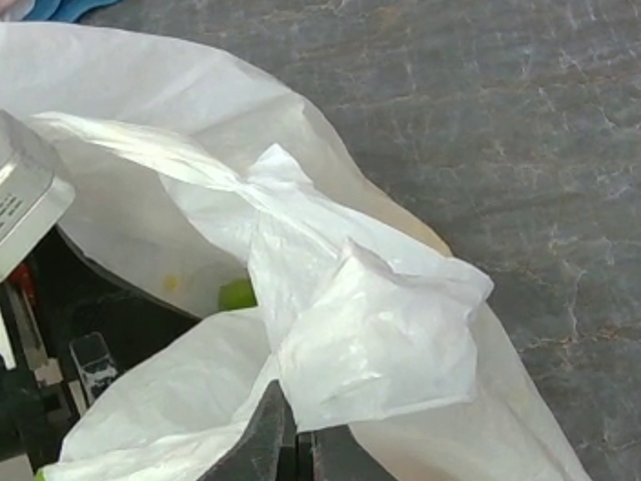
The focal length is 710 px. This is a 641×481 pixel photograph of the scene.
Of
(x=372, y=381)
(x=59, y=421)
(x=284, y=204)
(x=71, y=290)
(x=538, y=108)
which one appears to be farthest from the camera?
(x=538, y=108)

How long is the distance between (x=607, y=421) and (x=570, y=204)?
132 millimetres

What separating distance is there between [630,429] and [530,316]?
83mm

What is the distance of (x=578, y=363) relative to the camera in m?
0.406

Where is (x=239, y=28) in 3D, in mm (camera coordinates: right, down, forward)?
(-60, -156, 539)

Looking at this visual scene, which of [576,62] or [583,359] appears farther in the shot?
[576,62]

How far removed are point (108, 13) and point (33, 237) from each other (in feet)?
1.285

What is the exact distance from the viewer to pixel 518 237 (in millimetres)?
439

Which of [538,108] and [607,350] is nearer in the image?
[607,350]

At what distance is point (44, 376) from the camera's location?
24.7cm

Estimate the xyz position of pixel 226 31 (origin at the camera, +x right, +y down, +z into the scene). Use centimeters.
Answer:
(-7.0, -15.4, 54.0)

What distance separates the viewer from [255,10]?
54.2 centimetres

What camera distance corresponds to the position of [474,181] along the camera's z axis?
1.505ft

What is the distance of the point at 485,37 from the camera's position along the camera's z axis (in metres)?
0.495

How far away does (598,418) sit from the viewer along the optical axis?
39.3 cm

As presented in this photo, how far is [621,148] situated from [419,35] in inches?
6.15

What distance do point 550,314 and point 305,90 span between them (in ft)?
0.743

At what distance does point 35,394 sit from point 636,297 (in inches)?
13.02

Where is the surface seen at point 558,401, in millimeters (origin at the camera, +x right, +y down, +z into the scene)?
(135, 92, 400)

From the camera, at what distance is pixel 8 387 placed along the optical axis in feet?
0.793

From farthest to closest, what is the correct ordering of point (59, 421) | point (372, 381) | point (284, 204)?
point (59, 421)
point (284, 204)
point (372, 381)

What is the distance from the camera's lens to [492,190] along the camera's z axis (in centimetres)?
45.4

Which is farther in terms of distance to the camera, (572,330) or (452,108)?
(452,108)
